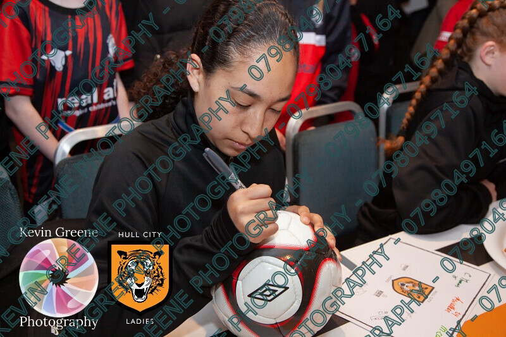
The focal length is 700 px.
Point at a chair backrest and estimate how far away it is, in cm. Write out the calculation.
Pixel: (333, 165)
Endpoints: (332, 104), (338, 233)
Span in the image = sqrt((338 - 332)**2 + (233 - 104)**2) = 129 px
Real span ~ 34.5 cm
Distance from the camera = focal length * real span / span in the image = 700 * 34.5 / 129 = 187.2 cm
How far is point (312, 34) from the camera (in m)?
2.164
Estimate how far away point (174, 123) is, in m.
1.395
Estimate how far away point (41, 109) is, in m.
1.854
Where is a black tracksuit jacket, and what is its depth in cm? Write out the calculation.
Pixel: (172, 206)
Endpoints: (129, 335), (191, 100)
Span in the image = sqrt((191 - 129)**2 + (335 - 100)**2) = 243 px
Real span ~ 46.4 cm
Distance from the camera = focal length * real span / span in the image = 700 * 46.4 / 243 = 133.7 cm
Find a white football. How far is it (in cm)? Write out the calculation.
Pixel: (279, 283)
Endpoints: (229, 327), (325, 243)
Span in the image = sqrt((325 - 229)**2 + (327 - 243)**2) = 128 px
Real span ~ 21.1 cm
Distance from the camera = focal length * real span / span in the image = 700 * 21.1 / 128 = 115.4 cm
